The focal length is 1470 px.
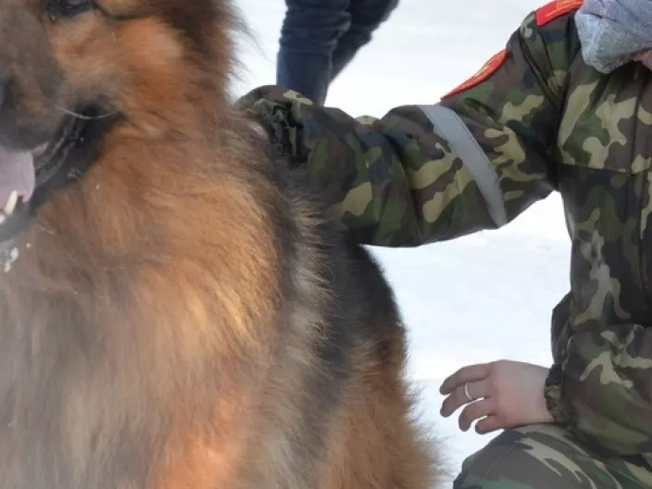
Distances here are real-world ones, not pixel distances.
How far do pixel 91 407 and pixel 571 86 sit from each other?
108cm

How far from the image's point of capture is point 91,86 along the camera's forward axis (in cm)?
232

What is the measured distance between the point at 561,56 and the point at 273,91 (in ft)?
1.83

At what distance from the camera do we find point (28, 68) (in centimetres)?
223

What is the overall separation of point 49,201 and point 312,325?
0.54 meters

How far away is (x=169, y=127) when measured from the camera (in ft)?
7.91

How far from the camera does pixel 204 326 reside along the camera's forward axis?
2411 mm

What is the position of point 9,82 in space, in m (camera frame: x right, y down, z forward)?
(-0.47, -0.24, 2.18)

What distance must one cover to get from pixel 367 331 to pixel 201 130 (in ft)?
2.07

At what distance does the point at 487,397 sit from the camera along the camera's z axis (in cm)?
266

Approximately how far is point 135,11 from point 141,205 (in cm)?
32

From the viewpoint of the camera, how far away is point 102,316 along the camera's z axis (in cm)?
240

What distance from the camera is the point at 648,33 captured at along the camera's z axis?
2.53m

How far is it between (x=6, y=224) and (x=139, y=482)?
462 mm

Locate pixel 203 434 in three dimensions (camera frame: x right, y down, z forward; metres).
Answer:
(-0.20, 0.31, 2.39)

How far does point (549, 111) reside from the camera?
2.79 meters

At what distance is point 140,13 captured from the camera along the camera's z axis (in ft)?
7.90

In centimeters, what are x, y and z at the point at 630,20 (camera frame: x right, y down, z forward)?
(53, -39, 254)
